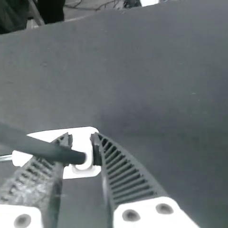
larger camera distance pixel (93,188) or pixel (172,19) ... pixel (172,19)
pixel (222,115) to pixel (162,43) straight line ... 10 cm
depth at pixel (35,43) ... 27 cm
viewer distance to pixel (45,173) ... 9 cm
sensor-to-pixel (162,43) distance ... 25 cm
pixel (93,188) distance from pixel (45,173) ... 11 cm
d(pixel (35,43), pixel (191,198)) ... 25 cm
